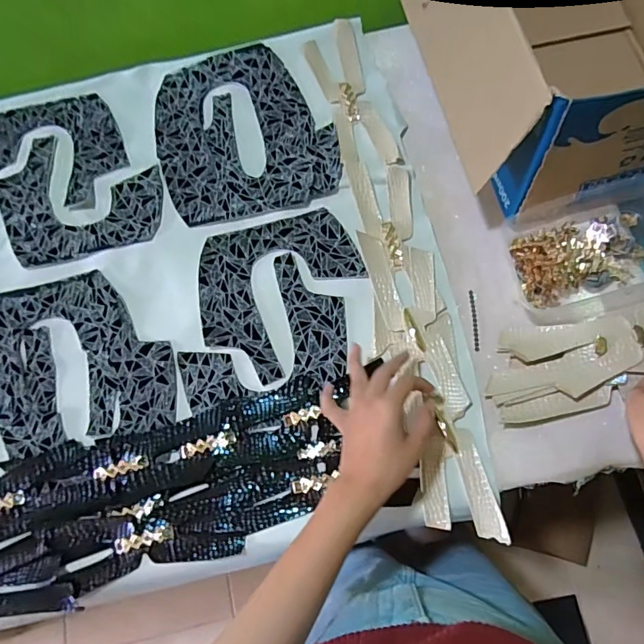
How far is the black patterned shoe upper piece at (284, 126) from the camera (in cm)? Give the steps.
Endpoints: (160, 165), (332, 125)
Real size ~ 21.9 cm
Size in the image = sqrt((332 - 160)**2 + (165 - 125)**2) = 177 px
Focal length ~ 470 px
Depth = focal length * real size / size in the image = 470 * 21.9 / 177 = 58.2 cm
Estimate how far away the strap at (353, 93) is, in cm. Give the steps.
Endpoints: (337, 19), (396, 166)
Real size ~ 20.0 cm
Size in the image = sqrt((396 - 337)**2 + (166 - 19)**2) = 158 px
Depth = focal length * real size / size in the image = 470 * 20.0 / 158 = 59.5 cm
